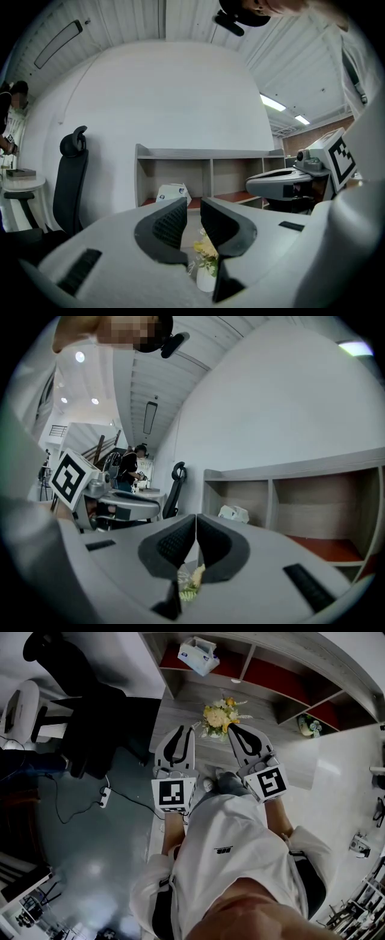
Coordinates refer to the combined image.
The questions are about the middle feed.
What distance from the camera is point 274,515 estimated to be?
217 mm

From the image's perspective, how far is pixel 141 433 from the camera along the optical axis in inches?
109.54

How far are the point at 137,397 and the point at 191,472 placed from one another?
200.8 cm

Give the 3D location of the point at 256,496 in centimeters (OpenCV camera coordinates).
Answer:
(26.4, 12.2, 33.5)

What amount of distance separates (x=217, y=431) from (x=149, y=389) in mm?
1733

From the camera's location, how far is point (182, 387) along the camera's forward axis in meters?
1.315

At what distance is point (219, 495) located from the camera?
50.3cm

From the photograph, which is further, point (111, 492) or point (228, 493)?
point (228, 493)

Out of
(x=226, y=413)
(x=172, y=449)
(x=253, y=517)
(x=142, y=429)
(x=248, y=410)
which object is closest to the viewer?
(x=253, y=517)

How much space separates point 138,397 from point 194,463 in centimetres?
195.4

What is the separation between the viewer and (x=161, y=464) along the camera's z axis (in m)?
2.326

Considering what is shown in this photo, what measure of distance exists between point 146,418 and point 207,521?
2161mm

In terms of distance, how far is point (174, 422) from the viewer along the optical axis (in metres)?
1.986

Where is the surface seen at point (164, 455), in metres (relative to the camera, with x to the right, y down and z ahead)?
(-0.749, -0.314, 2.180)

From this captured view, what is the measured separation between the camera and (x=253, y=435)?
1.270ft

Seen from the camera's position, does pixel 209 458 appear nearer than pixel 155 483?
Yes

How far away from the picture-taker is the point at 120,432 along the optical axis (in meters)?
4.650

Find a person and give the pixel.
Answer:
(129,469)
